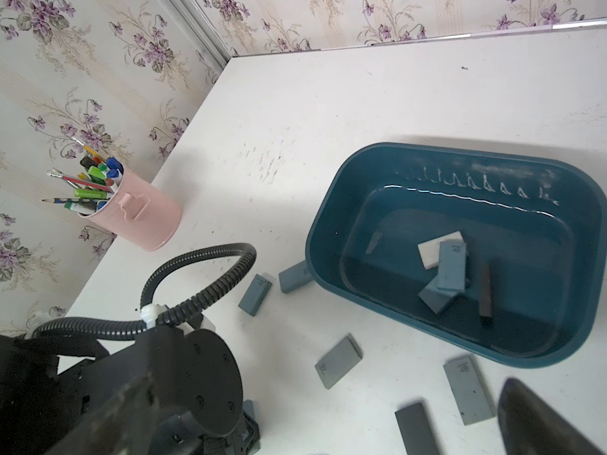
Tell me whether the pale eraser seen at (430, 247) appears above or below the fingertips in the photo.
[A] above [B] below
[A] above
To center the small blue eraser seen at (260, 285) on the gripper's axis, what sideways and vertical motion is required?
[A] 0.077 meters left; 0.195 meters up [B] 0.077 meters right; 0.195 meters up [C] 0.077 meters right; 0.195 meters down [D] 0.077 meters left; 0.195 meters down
[D] 0.077 meters left; 0.195 meters down
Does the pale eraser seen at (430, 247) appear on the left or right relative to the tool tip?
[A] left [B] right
[B] right
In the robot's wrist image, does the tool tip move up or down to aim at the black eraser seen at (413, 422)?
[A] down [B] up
[A] down
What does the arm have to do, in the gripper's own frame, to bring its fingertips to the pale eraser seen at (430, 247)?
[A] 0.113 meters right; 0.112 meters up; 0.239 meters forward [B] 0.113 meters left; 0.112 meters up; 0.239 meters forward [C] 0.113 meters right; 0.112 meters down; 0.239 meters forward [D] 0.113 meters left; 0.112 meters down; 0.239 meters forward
[C] 0.113 meters right; 0.112 meters down; 0.239 meters forward
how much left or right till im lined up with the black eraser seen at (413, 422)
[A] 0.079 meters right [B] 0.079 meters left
[A] 0.079 meters right
